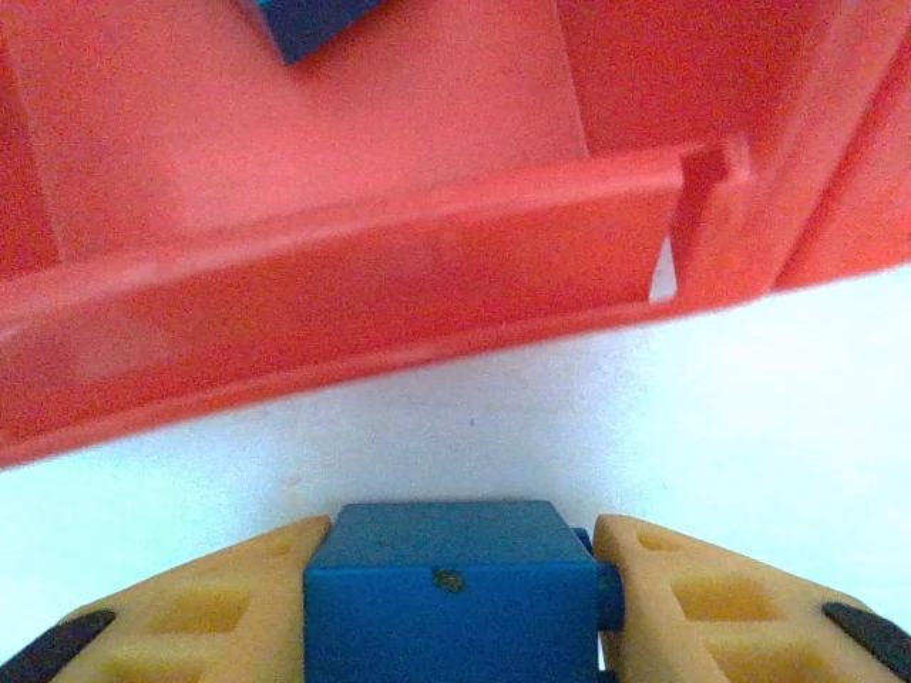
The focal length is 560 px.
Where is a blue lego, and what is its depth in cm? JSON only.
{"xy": [424, 591], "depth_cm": 6.9}
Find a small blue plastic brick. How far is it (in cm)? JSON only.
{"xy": [302, 24], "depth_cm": 9.0}
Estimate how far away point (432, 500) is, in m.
0.107
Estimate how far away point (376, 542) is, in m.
0.080
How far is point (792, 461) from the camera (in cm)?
11.2
